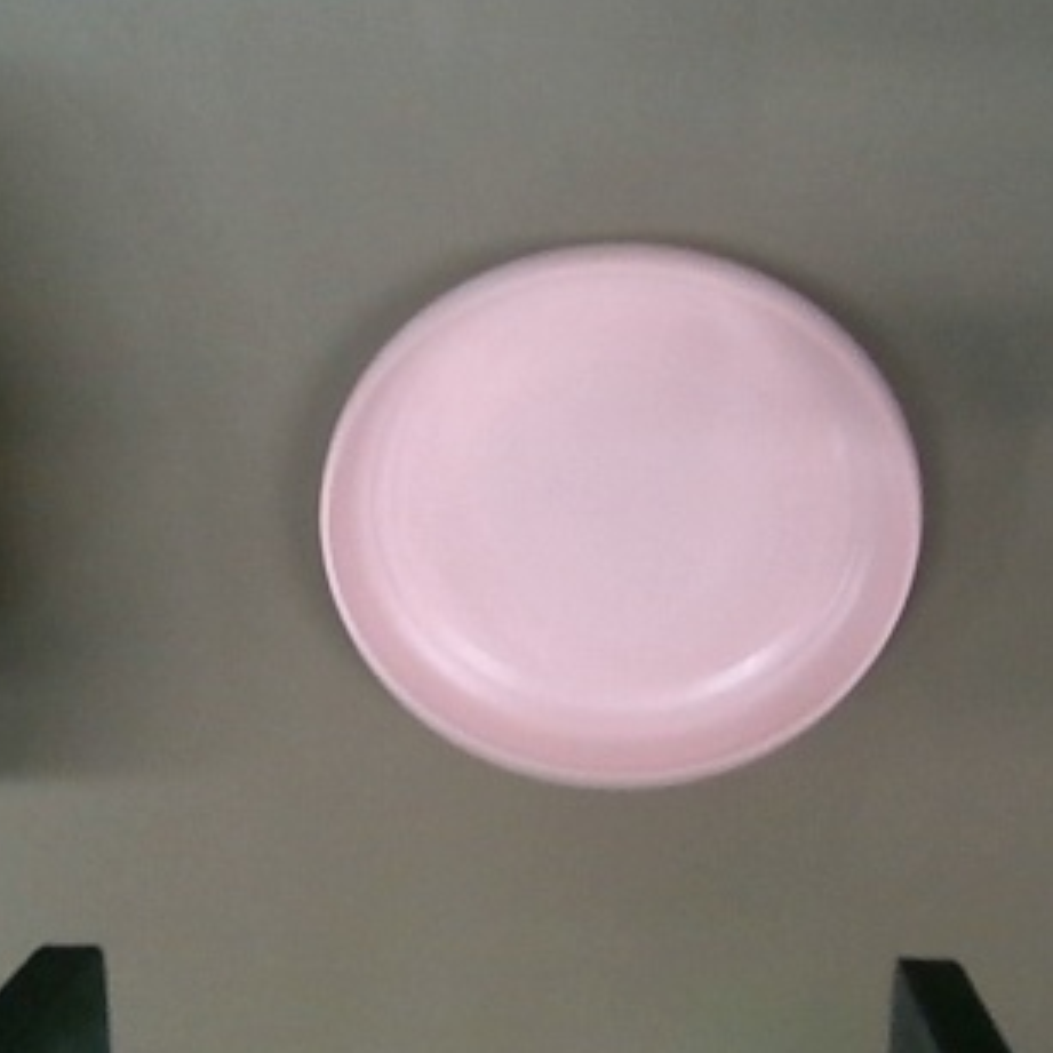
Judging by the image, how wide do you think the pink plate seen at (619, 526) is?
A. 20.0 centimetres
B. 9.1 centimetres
A.
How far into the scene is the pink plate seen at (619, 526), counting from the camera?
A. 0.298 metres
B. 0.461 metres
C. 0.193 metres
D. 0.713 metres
B.
